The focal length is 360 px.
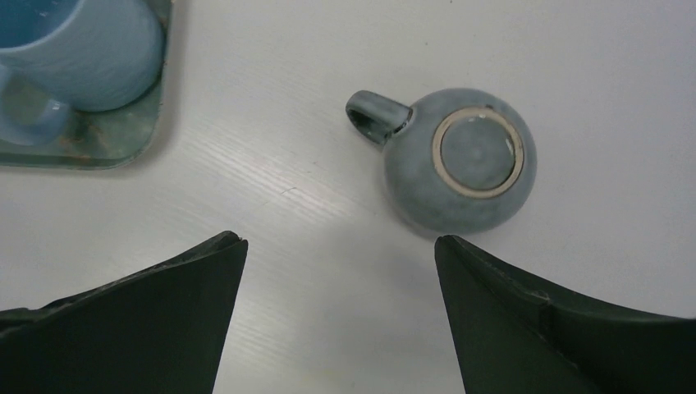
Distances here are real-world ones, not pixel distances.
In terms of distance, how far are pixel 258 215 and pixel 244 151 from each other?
0.052 m

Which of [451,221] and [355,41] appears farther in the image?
[355,41]

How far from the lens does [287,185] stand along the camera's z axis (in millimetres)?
280

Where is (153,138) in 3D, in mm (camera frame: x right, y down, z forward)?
(-148, -44, 272)

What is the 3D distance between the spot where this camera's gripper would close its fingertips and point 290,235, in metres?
0.134

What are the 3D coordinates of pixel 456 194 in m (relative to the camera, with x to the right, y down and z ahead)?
(0.063, 0.000, 0.199)

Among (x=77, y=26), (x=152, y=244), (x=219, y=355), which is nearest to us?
(x=219, y=355)

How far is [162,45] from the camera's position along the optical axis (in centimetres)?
27.3

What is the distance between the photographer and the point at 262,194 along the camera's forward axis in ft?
0.914

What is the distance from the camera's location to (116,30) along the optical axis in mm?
224

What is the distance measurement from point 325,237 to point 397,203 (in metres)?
0.075

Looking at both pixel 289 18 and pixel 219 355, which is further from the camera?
pixel 289 18

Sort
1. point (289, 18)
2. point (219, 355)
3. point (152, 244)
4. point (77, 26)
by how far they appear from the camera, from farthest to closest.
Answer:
point (289, 18) > point (152, 244) > point (77, 26) > point (219, 355)

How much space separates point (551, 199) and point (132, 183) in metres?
0.336

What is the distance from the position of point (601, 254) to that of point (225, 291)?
0.299 meters

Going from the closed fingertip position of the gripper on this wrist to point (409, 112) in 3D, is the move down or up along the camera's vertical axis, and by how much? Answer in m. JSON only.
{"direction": "up", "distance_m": 0.069}

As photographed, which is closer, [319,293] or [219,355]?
[219,355]

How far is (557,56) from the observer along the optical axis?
0.300 meters

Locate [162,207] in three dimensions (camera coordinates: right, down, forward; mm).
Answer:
(-142, 9, 274)

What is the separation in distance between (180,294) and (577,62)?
0.348 meters

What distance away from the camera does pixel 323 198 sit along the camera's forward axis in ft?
0.920

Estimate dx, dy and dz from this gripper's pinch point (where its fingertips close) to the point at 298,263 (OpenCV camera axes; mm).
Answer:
(-34, 35, 126)

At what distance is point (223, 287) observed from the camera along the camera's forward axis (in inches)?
4.84

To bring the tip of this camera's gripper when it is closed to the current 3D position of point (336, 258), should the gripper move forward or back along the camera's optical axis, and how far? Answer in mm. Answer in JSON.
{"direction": "forward", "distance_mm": 127}

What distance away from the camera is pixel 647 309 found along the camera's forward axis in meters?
0.284

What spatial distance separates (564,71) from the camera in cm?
29.9

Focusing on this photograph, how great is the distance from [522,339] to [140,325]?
8.2 centimetres
